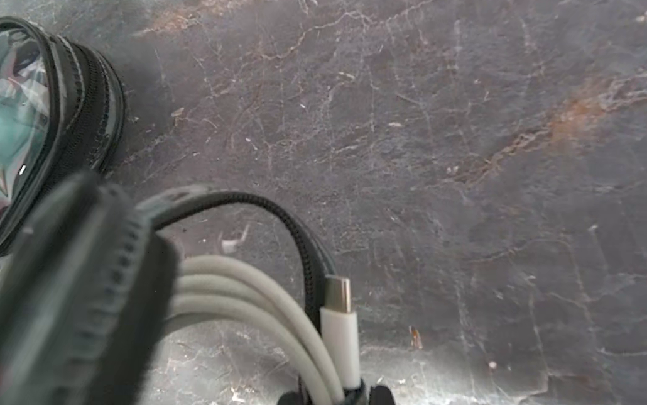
The surface at <190, 138> and the surface at <629, 341>: which of them is farther from the lens? Answer: The surface at <190, 138>, it's more distant.
Which of the two, the surface at <0, 29> or the surface at <374, 351>, is further from the camera? Answer: The surface at <0, 29> is the farther one.
What's the camera's distance to the surface at <418, 162>? A rough figure will do. Answer: It's about 0.14 m away.
Find the distance between the surface at <629, 341> and the surface at <0, 29>. A rough figure will do. Answer: Looks like 0.26 m.
